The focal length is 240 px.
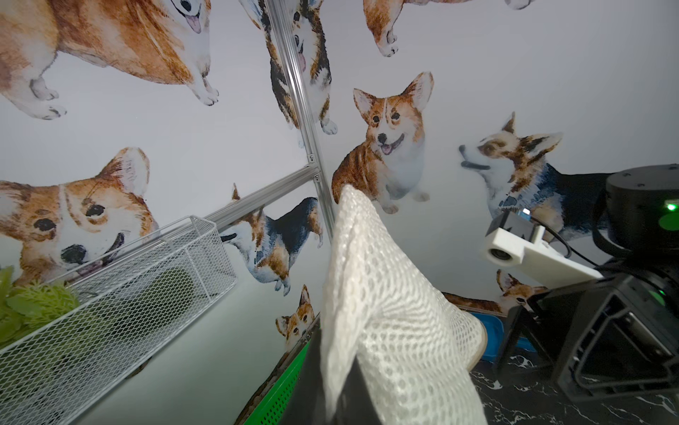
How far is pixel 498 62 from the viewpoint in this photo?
1.539 feet

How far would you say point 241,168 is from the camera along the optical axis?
57.7cm

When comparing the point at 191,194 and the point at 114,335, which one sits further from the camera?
the point at 191,194

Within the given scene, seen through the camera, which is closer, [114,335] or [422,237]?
[114,335]

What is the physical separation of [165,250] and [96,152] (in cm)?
17.4

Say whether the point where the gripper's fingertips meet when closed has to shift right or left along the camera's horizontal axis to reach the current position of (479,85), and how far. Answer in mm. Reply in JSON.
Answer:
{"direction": "right", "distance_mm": 310}

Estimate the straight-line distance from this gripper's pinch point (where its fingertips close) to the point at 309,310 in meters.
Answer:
0.728

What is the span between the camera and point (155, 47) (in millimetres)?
434

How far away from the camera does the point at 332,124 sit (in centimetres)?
71.5

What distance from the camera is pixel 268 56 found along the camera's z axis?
65.0cm

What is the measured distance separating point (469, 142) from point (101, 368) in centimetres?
71.9

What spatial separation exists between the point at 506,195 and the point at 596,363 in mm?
448

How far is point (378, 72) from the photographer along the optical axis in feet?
1.946

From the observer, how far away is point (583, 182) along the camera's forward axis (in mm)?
472

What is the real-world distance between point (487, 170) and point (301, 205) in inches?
19.93

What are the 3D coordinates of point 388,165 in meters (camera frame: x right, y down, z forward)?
(0.160, -0.112, 0.676)

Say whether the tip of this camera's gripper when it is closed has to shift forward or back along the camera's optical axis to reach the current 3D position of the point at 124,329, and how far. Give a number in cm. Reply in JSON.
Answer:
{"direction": "forward", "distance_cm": 19.7}

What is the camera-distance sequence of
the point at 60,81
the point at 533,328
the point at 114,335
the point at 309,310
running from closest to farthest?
the point at 533,328 → the point at 114,335 → the point at 60,81 → the point at 309,310

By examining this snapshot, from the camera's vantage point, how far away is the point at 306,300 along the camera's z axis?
2.493ft

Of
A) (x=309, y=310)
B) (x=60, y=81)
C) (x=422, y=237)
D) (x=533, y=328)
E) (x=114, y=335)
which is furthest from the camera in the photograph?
(x=309, y=310)

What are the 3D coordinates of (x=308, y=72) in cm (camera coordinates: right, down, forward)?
(-6.9, -36.7, 69.0)

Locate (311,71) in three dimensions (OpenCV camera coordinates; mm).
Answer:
(-61, -368, 684)

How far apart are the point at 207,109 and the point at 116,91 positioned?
15.0 cm

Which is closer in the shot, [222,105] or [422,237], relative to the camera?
[222,105]

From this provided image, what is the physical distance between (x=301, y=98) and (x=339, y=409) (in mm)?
755

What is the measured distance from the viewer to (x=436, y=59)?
52.1 cm

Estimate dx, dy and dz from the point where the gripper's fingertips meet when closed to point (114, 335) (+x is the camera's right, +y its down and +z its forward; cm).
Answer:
(-26.1, 9.3, 18.9)
